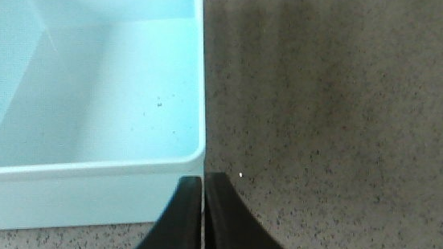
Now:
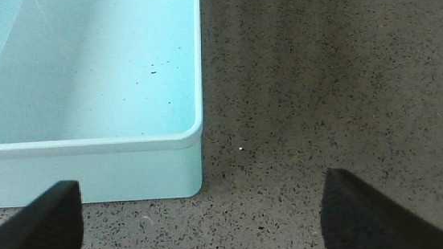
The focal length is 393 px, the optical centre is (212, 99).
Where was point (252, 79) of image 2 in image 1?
[252, 111]
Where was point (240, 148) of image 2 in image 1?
[240, 174]
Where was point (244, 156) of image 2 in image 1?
[243, 181]
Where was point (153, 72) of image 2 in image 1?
[159, 105]
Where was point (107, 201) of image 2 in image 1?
[114, 223]
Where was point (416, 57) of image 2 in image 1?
[404, 92]
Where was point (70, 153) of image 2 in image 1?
[85, 171]
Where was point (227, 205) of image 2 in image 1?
hidden
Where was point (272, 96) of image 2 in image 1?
[271, 127]
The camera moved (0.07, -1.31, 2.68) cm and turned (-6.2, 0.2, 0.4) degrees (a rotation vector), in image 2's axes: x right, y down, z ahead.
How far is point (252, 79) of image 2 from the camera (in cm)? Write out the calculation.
In image 1: (252, 111)
Lens distortion: small
Corrected for the turn = (252, 111) rotated by (6.2, -0.2, -0.4) degrees = (251, 68)
Disparity in y = 68 - 79 = -11 px
Pixels from centre = 68 - 99 = -31 px
Depth = (focal length × move down - pixels from centre × move ahead) / disparity = (393 × (-1.31) - (-31) × 2.68) / (-11) = (-514.83 - (-83.08)) / (-11) = -431.75 / (-11) = 39.2 cm
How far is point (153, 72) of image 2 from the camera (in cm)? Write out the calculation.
In image 1: (159, 105)
Lens distortion: small
Corrected for the turn = (159, 105) rotated by (6.2, -0.2, -0.4) degrees = (157, 63)
Disparity in y = 63 - 72 = -9 px, too small to triangulate
Depth ≈ 40.2 cm
